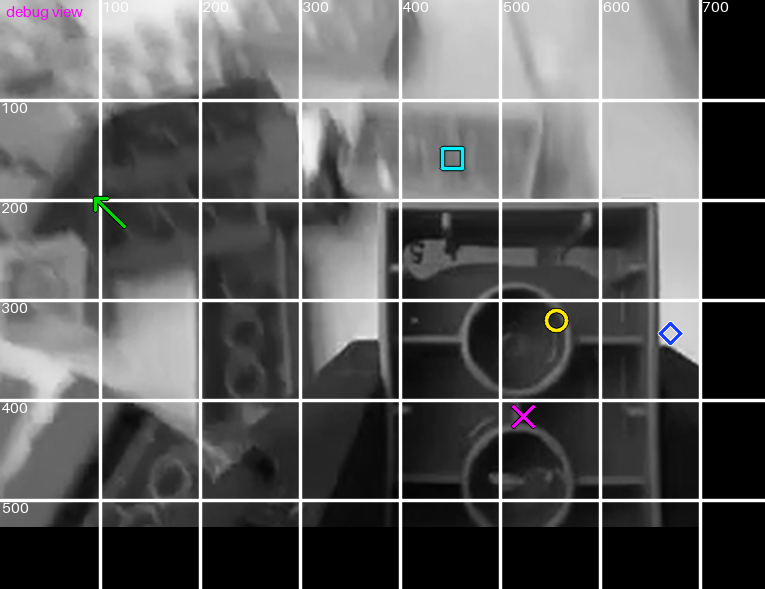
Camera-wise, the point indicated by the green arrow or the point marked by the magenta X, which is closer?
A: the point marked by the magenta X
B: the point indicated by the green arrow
A
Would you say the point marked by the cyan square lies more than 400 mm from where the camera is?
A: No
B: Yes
A
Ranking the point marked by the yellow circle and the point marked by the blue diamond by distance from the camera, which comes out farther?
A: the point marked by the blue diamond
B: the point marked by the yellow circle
A
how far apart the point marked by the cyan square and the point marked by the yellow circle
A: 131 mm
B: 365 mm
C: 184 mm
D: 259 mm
C
